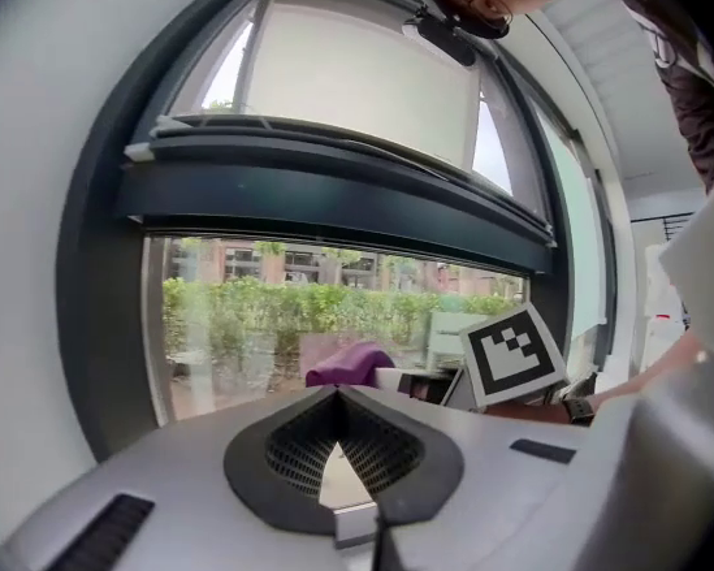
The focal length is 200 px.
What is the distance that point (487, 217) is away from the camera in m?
0.295

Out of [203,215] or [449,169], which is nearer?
[203,215]

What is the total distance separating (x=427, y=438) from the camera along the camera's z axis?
55 mm

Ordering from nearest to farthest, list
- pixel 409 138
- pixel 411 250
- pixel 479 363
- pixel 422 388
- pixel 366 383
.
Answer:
1. pixel 479 363
2. pixel 422 388
3. pixel 366 383
4. pixel 411 250
5. pixel 409 138

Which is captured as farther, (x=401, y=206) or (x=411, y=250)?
(x=411, y=250)

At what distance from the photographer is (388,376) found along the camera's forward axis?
210mm

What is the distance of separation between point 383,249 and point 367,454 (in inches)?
10.62

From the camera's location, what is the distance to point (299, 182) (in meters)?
0.192

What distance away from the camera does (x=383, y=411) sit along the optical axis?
0.075m

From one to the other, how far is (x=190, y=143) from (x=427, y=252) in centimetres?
35.7

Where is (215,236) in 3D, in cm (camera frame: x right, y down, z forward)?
(-19.2, -7.0, 22.5)

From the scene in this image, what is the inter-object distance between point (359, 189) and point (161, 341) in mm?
358

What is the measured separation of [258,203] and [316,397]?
0.609 feet

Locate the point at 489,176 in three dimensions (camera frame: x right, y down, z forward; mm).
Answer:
(463, -375, 572)

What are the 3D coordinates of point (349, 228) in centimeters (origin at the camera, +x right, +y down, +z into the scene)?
(-0.8, -6.4, 21.6)

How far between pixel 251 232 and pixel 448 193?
27.0 centimetres

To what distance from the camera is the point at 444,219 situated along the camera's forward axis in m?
0.264

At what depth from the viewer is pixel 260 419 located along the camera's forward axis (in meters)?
0.062

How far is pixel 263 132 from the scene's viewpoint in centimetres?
16.1

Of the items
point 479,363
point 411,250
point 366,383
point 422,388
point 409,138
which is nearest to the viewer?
point 479,363

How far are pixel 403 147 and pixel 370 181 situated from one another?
0.245ft

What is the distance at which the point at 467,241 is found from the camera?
0.929 ft

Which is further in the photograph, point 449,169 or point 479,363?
point 449,169
